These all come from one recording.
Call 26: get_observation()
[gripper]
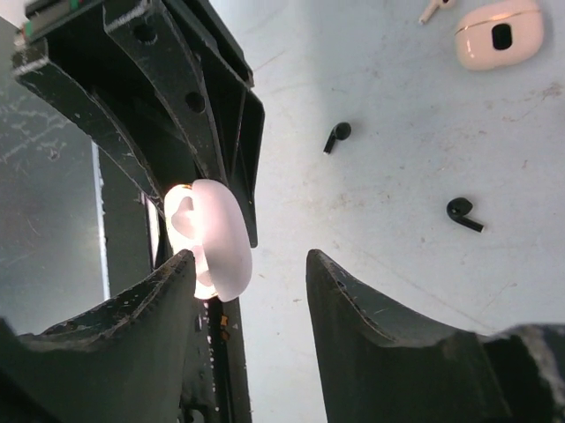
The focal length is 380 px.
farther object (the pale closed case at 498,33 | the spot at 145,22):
pale closed case at 498,33
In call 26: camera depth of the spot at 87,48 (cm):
14
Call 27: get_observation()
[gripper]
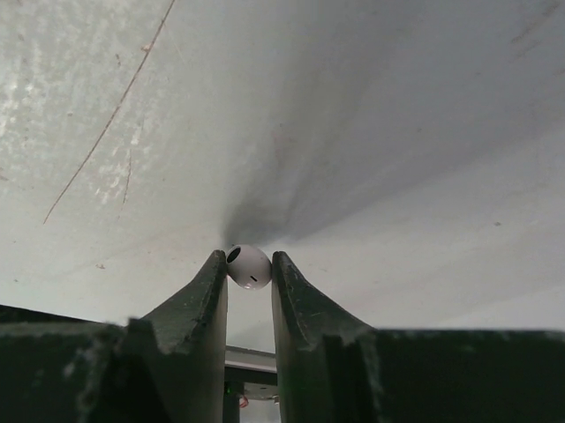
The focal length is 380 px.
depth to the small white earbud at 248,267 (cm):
14
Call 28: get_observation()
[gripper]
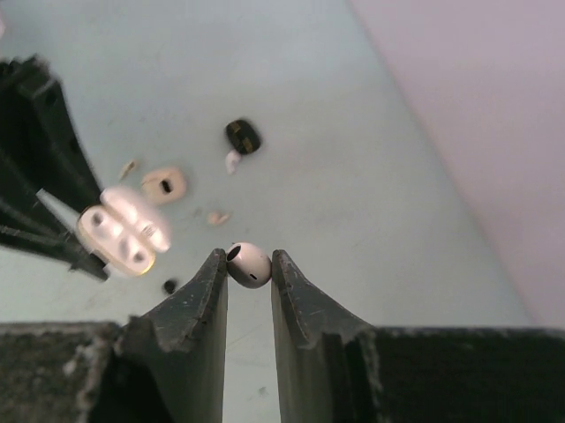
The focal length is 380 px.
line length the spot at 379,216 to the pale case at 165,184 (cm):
33
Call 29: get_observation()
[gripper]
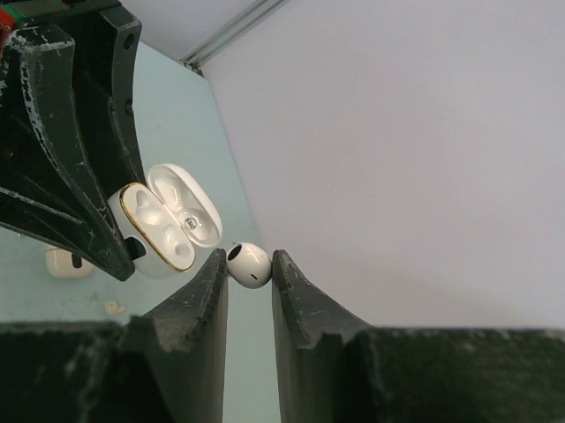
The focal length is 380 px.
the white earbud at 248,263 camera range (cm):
14
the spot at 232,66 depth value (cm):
91
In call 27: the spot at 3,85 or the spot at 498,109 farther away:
spot at 498,109
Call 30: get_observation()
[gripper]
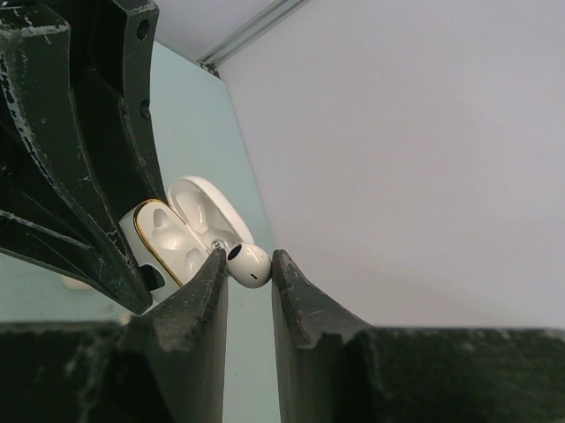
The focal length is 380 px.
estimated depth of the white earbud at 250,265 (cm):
13
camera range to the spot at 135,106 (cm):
15
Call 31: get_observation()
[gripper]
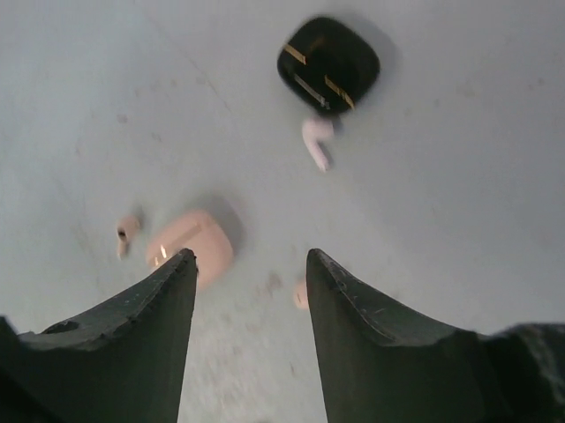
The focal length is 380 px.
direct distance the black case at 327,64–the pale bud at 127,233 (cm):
16
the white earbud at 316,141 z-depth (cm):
23
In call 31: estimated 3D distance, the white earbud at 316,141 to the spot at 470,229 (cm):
10
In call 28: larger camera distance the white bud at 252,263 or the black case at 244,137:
black case
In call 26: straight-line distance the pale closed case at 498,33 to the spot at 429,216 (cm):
14
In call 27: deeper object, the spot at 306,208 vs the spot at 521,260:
spot at 521,260
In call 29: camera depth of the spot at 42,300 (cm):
38
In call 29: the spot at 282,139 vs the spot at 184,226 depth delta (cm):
63
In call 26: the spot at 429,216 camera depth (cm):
31
